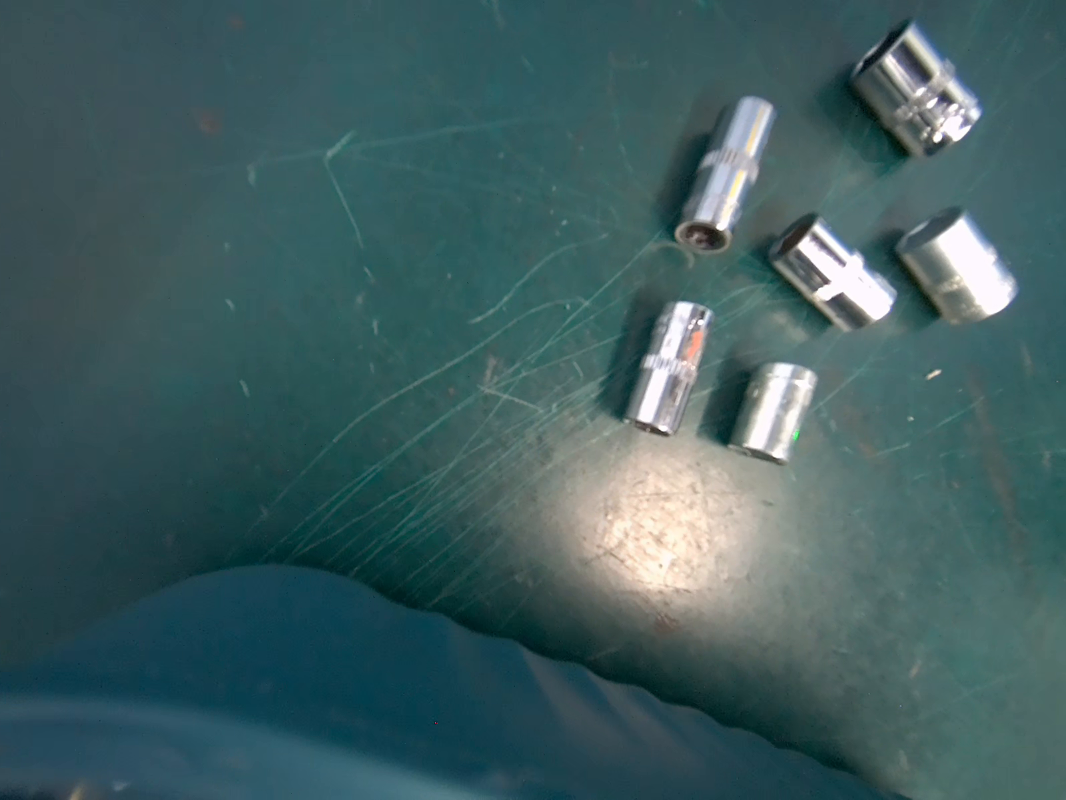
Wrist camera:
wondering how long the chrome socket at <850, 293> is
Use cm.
2.7
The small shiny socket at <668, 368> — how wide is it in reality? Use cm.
1.2
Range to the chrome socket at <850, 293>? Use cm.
9.7
